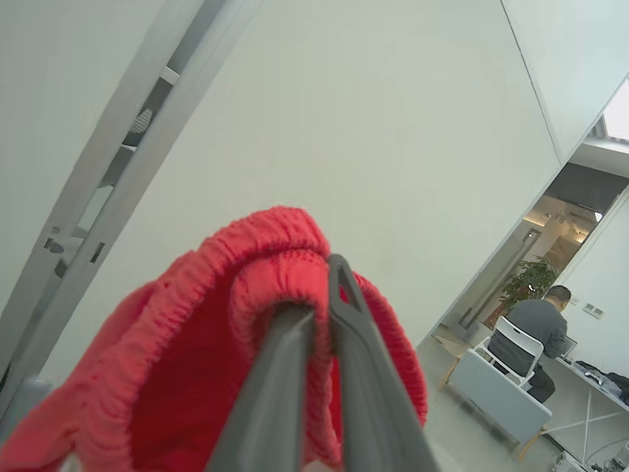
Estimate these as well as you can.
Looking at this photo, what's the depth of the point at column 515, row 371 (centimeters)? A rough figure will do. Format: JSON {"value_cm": 236}
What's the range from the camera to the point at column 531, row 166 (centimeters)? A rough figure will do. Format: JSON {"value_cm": 90}
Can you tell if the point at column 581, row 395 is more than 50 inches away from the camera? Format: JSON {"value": true}
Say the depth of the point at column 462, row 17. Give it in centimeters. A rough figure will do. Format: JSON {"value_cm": 58}
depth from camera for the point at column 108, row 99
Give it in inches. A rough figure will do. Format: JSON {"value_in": 16}
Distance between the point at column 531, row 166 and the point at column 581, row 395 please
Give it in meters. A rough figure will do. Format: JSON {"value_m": 2.51}
